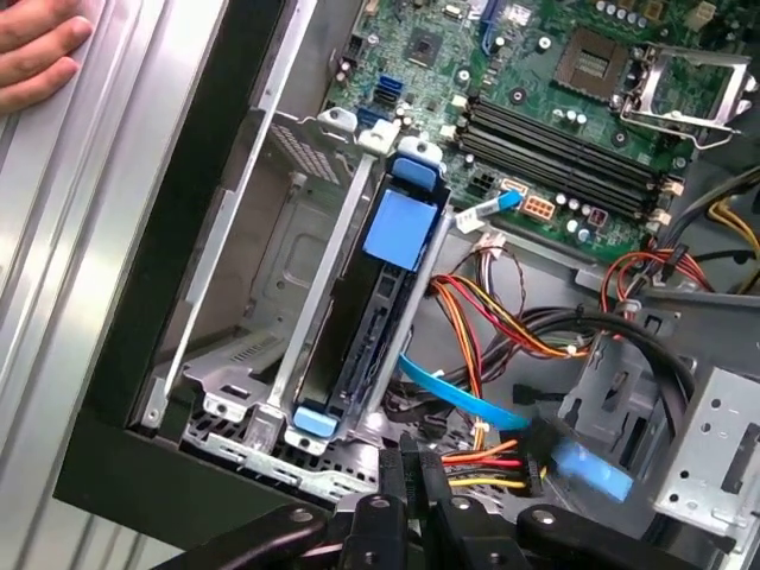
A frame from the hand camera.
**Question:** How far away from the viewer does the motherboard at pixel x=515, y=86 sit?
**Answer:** Around 0.315 m.

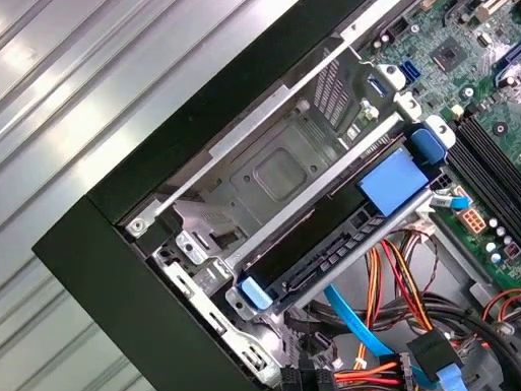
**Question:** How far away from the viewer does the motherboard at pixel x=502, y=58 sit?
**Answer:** Around 0.315 m.

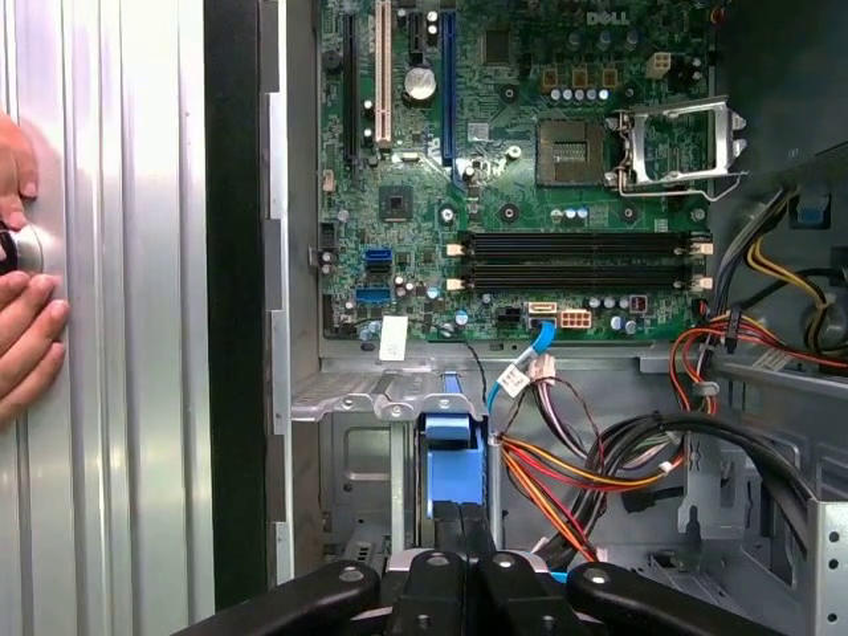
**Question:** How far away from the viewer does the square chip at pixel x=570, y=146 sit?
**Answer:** Around 0.327 m.

